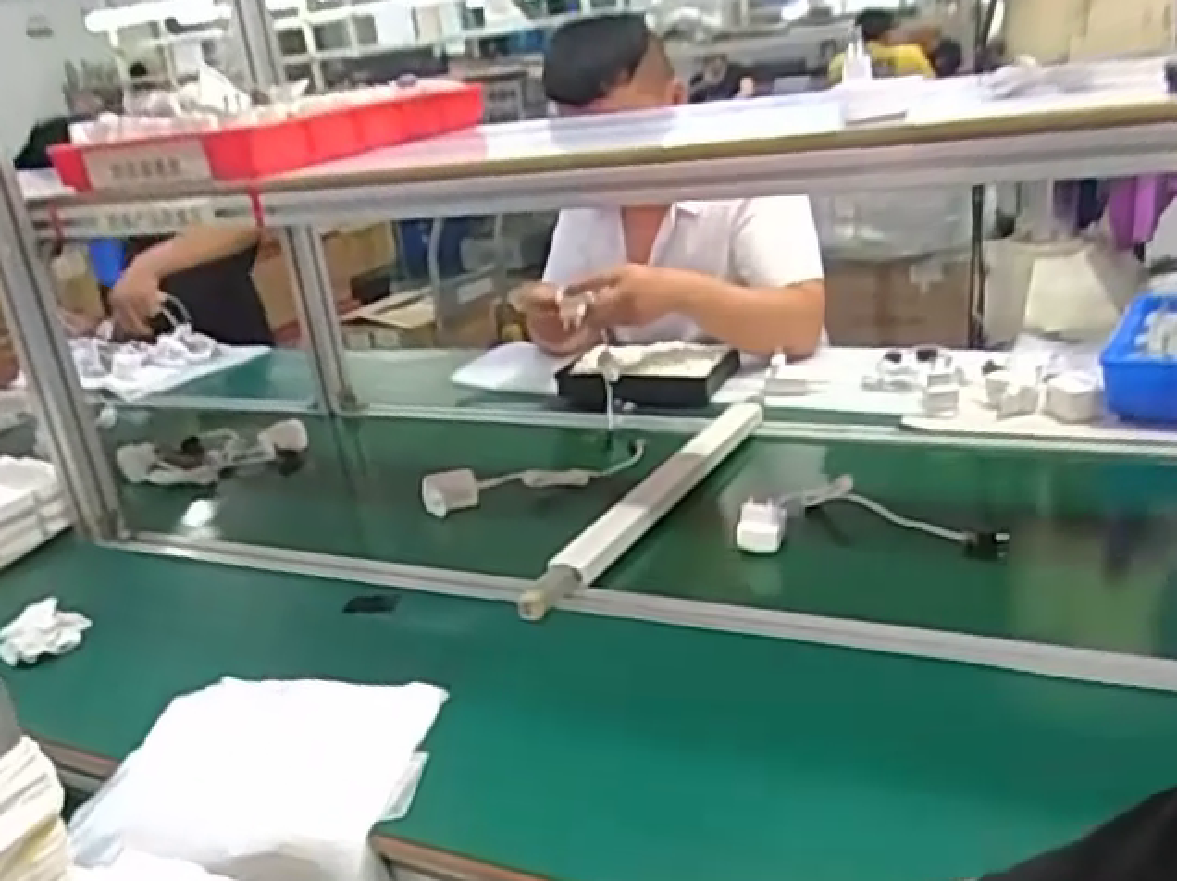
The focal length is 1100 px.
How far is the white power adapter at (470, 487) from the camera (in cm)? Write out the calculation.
Edge pixels: (420, 498), (644, 453)
Real size ≈ 26.6 cm
Apparent size = √((644 - 420)² + (498 - 453)²) = 228 px
Depth = focal length · real size / apparent size = 1100 · 26.6 / 228 = 128.3 cm
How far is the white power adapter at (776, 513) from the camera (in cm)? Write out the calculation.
Edge pixels: (734, 530), (1009, 534)
Real size ≈ 26.7 cm
Apparent size = √((1009 - 734)² + (534 - 530)²) = 275 px
Depth = focal length · real size / apparent size = 1100 · 26.7 / 275 = 106.8 cm
